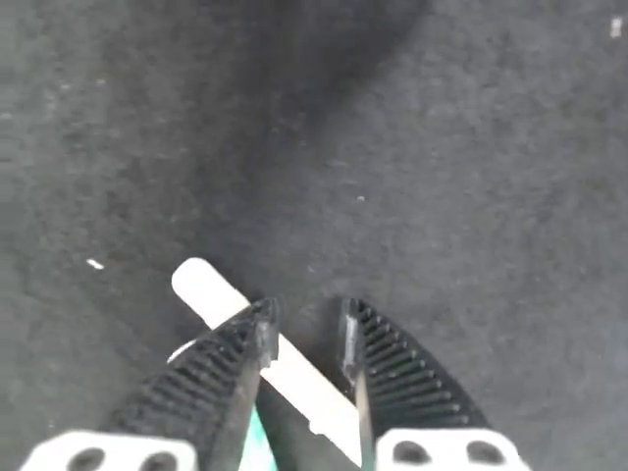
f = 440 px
Seen from the camera, of the white-teal pen at x=208, y=287 and the surface at x=363, y=87 the further one is the white-teal pen at x=208, y=287.
The range offset of the surface at x=124, y=379 beyond the surface at x=449, y=414 is 6.7 centimeters.
Of the surface at x=584, y=450 and the surface at x=217, y=181, the more distant from the viewpoint is the surface at x=584, y=450.
The distance between the lens and the bench at x=442, y=147 is 11.6 centimeters.
The camera is separated from the surface at x=357, y=337 by 11.1 centimeters.
The distance from the camera to the surface at x=143, y=176 is 12.1 centimeters.
